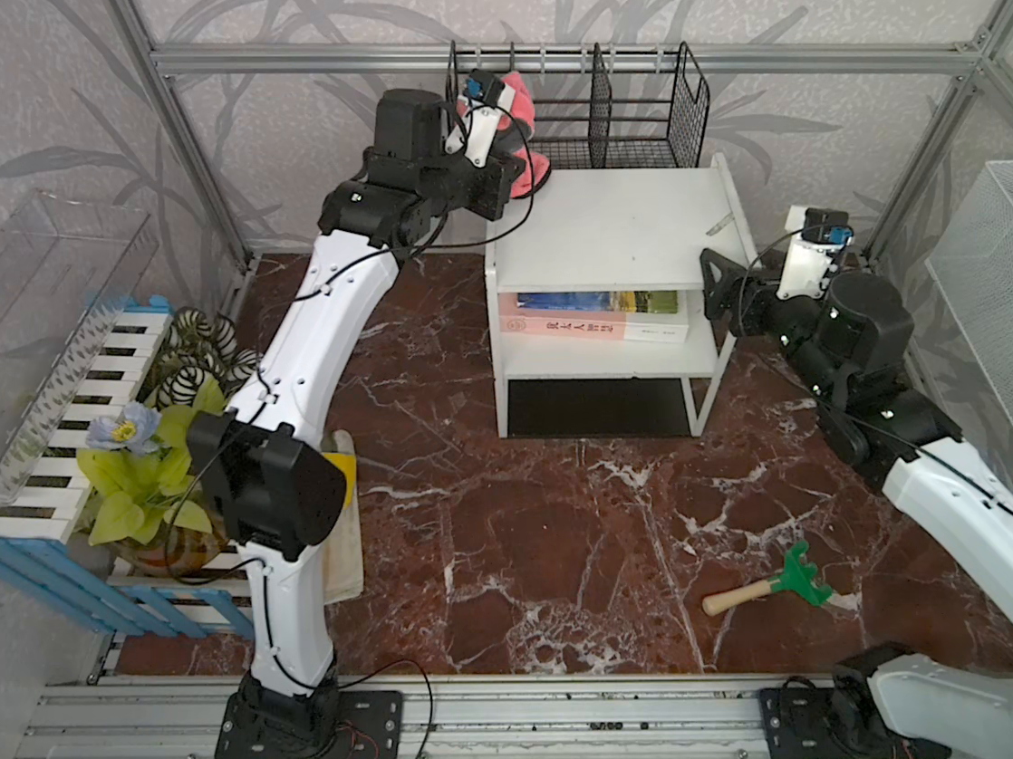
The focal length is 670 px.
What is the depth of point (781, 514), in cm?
91.9
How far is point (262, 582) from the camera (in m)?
0.570
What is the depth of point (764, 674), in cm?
80.0
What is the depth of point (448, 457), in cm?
97.5
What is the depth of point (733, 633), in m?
0.820
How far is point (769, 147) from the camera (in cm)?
111.8
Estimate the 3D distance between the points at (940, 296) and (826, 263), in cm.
38.5
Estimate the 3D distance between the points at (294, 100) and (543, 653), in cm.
85.9
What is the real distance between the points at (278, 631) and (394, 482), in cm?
35.4
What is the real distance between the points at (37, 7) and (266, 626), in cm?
74.3
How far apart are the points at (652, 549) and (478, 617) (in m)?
0.242
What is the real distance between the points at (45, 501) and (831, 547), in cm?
91.9
